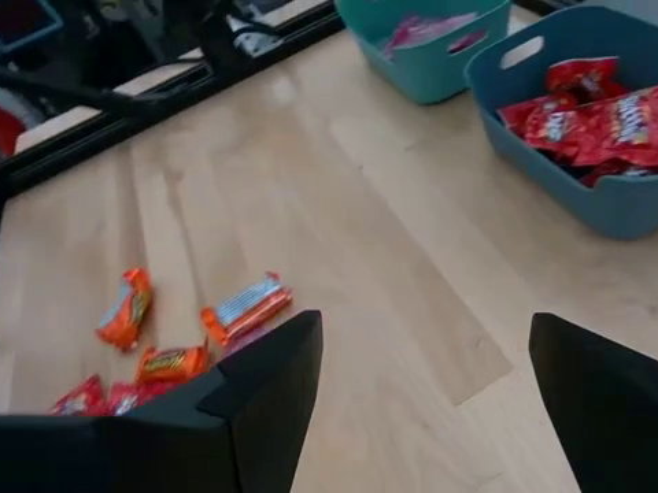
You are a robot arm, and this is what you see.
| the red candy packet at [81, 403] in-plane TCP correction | left by 25.4 cm; down by 18.0 cm |
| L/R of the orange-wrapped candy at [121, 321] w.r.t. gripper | left |
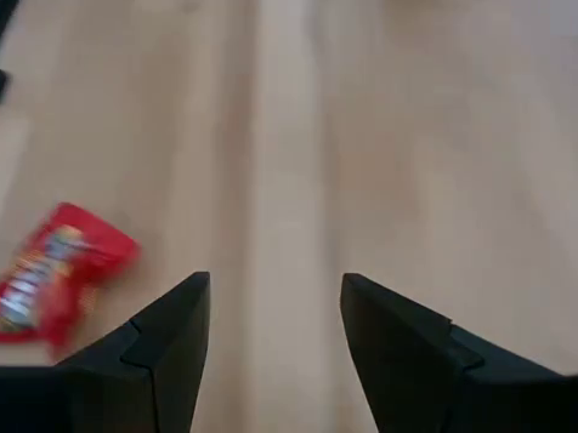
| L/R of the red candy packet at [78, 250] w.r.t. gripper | left |
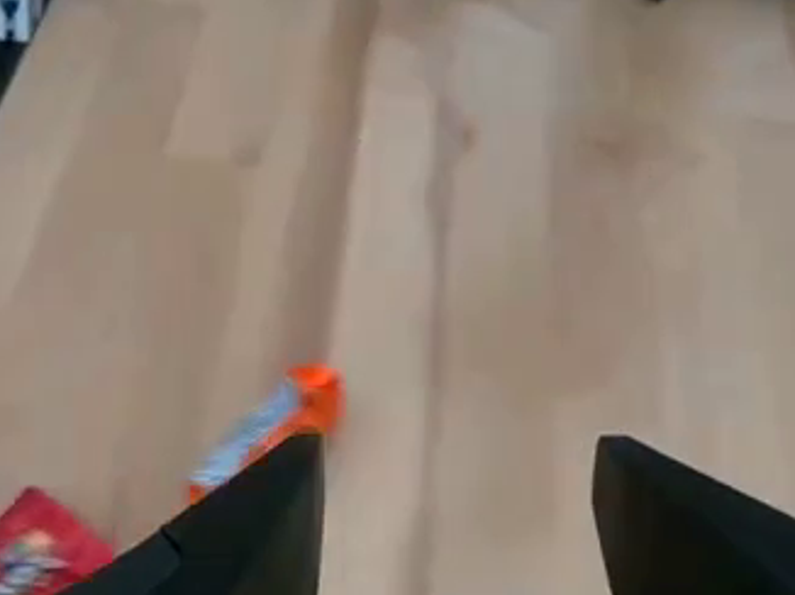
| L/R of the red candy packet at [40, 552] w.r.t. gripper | left |
